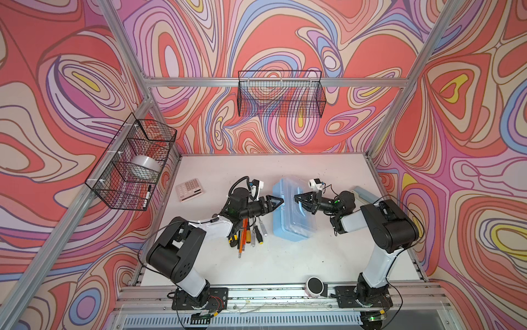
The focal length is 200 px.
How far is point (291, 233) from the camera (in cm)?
80.0
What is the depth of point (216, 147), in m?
1.245
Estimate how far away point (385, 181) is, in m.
1.138
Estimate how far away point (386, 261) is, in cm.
55.8
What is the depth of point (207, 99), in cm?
101.2
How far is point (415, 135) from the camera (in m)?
0.899
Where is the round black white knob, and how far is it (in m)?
(314, 286), 0.728 m
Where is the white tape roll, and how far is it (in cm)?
(146, 169), 71.3 cm
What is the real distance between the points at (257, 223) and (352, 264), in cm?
43.7
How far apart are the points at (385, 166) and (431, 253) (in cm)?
48.5
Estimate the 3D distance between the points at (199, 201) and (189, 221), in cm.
50.1
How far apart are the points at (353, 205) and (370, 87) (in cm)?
61.3
